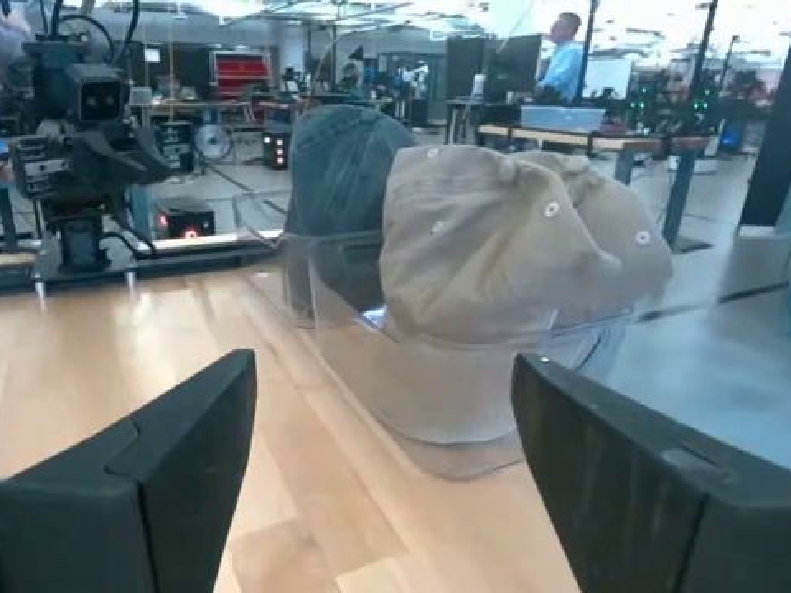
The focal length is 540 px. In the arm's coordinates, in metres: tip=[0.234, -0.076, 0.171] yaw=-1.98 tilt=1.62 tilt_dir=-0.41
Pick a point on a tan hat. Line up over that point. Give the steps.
Tan hat: pixel (493, 261)
Spot straight below the gripper: below the picture
Offset right in the picture ≈ 0.082 m
Offset up in the picture ≈ 0.212 m
Picture right, in the arm's axes = (cos(yaw), sin(yaw)) = (cos(-1.98), sin(-1.98)) = (-0.398, -0.917)
Picture up, in the arm's axes = (-sin(yaw), cos(yaw)) = (0.917, -0.398)
Move = offset right * picture right + offset up * picture up = 0.082 * (-0.398, -0.917) + 0.212 * (0.917, -0.398) = (0.162, -0.160) m
New position = tip + move = (0.234, -0.076) + (0.162, -0.160) = (0.396, -0.236) m
Distance to move = sqrt(0.162^2 + (-0.160)^2) = 0.228 m
Lined up to begin with (within 0.02 m)? 0.228 >= 0.02, so no
